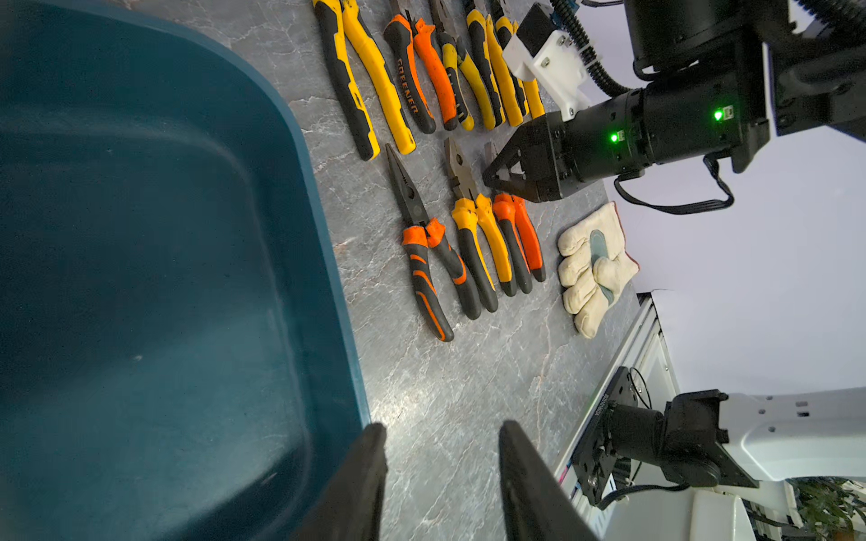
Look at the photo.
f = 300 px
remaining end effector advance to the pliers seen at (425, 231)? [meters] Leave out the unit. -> 0.185
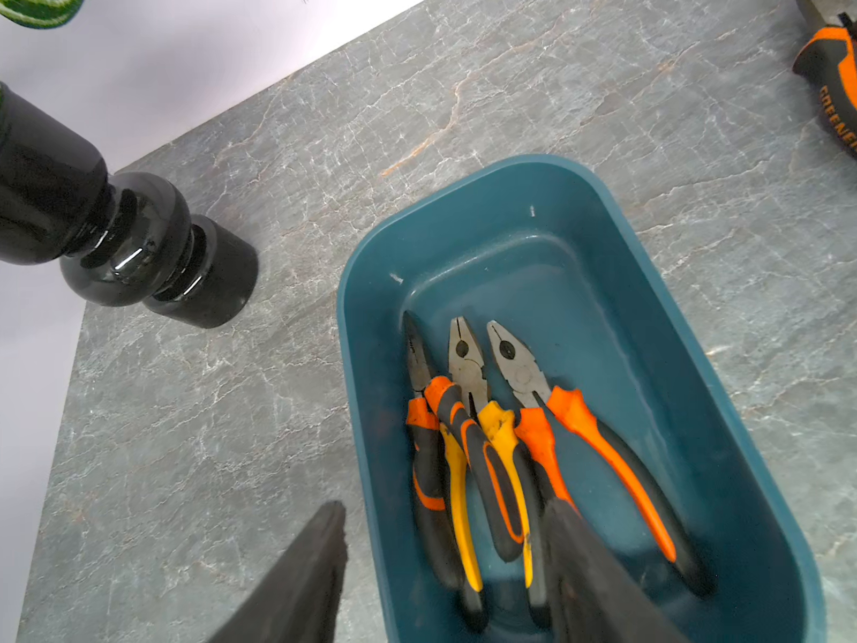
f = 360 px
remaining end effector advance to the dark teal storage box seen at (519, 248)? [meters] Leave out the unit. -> 0.193
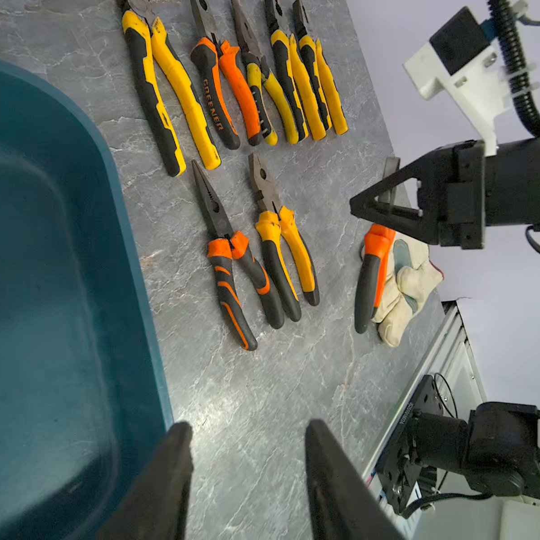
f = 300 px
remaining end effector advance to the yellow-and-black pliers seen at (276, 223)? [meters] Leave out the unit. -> 0.227
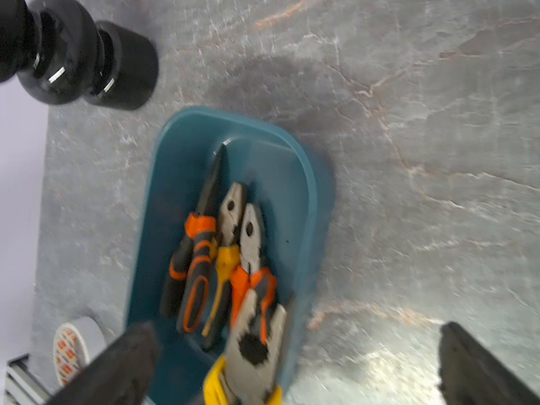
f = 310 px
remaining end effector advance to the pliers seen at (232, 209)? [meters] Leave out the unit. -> 0.186
